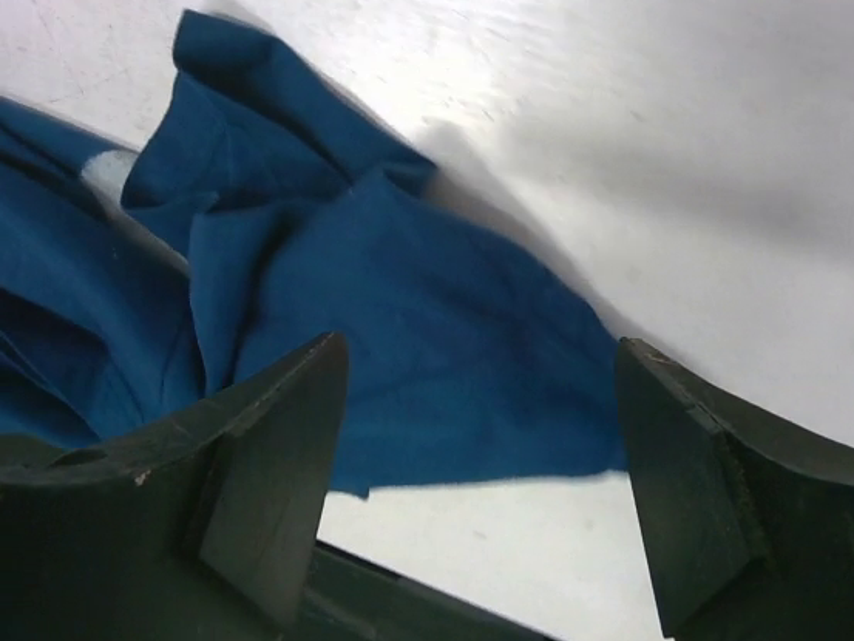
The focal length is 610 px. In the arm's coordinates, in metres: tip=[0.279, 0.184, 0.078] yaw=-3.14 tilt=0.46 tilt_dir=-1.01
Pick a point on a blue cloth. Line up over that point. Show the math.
Blue cloth: pixel (303, 229)
Going straight down, the gripper lands at: (538, 224)
Error right in the picture ≈ -0.083 m
Error up in the picture ≈ -0.003 m
Picture right, in the arm's axes = (cos(yaw), sin(yaw)) = (cos(-3.14), sin(-3.14)) = (-1.000, -0.002)
Picture up, in the arm's axes = (-sin(yaw), cos(yaw)) = (0.002, -1.000)
Move = error right × picture right + error up × picture up = -0.083 × (-1.000, -0.002) + (-0.003) × (0.002, -1.000) = (0.083, 0.003) m
New position = tip + move = (0.279, 0.184) + (0.083, 0.003) = (0.362, 0.187) m
Length of the move = √(0.083² + 0.003²) = 0.083 m
Lined up already (within 0.02 m)? 0.083 ≥ 0.02, so no
